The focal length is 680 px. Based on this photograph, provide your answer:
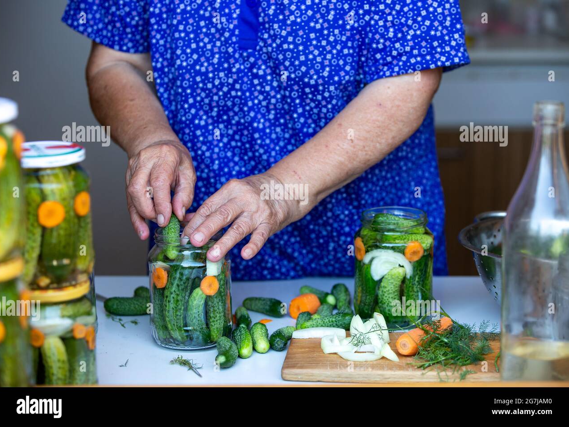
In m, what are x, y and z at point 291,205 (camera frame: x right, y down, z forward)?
(0.02, -0.02, 1.43)

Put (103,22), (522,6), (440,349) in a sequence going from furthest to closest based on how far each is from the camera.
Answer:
(522,6) > (103,22) > (440,349)

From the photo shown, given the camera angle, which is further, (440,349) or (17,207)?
(440,349)

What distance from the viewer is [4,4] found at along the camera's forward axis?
11.4 ft

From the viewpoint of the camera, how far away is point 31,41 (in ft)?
11.5

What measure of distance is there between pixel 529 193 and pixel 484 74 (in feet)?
9.64

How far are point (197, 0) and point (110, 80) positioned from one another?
0.32 metres

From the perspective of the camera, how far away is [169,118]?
5.92 feet

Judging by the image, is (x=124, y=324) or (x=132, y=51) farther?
(x=132, y=51)

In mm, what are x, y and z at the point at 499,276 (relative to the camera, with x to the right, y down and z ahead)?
(402, 117, 1271)

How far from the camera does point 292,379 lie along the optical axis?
110cm

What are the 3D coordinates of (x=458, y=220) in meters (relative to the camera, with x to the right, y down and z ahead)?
(0.90, 0.04, 3.50)

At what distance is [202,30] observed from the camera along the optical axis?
165 cm

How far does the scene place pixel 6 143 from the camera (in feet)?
2.14

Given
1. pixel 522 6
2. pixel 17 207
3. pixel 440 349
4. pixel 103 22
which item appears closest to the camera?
pixel 17 207

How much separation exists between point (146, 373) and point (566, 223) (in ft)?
2.27

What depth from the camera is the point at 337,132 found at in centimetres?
150

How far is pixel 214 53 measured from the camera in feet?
5.44

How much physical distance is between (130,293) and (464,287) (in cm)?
78

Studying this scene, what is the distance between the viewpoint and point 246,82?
1683 mm

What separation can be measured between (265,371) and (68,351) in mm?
413

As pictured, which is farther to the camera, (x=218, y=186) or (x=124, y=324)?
(x=218, y=186)

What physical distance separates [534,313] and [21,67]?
10.6 feet
